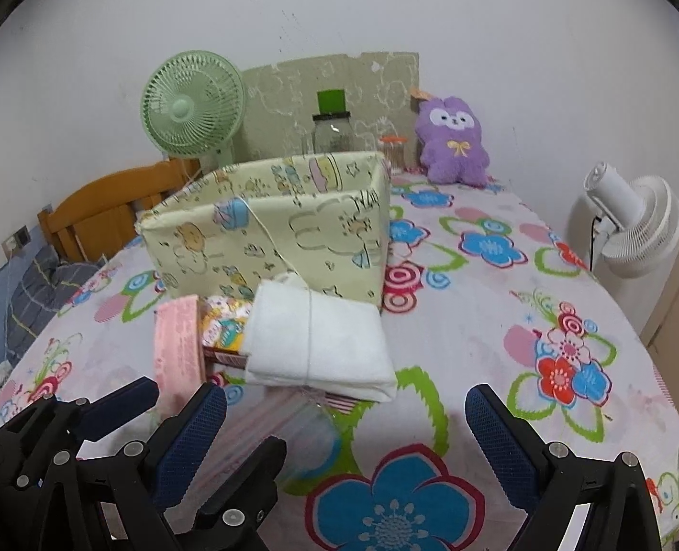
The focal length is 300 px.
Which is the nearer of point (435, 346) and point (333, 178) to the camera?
point (435, 346)

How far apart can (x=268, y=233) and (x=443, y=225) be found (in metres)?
0.238

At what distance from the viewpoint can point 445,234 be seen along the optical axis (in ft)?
1.064

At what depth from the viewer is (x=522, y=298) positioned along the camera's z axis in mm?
217

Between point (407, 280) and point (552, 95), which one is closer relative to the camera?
point (407, 280)

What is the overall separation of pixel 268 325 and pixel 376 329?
0.214 feet

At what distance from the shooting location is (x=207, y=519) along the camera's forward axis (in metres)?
0.051

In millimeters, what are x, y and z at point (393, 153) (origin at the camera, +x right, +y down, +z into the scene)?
(106, -246, 548)

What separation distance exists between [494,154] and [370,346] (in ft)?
2.083

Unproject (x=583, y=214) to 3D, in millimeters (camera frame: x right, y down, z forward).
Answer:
(676, -190, 602)

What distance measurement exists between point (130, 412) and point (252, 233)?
0.445ft

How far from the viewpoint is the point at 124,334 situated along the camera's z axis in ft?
0.758

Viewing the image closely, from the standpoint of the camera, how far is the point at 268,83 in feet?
1.842

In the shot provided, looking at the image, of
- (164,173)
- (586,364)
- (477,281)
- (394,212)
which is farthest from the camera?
(164,173)

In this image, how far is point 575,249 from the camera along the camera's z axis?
66.1cm

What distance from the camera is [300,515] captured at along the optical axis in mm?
104

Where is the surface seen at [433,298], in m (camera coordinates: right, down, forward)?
(0.076, 0.018, 0.230)

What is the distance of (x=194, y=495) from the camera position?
108 mm

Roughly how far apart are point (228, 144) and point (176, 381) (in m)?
0.515

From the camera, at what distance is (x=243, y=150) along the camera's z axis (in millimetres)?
655

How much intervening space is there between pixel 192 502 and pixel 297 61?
2.398ft

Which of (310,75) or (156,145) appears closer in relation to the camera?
(156,145)

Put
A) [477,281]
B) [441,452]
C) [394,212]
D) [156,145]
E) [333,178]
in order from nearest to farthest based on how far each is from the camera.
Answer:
[441,452], [477,281], [333,178], [394,212], [156,145]
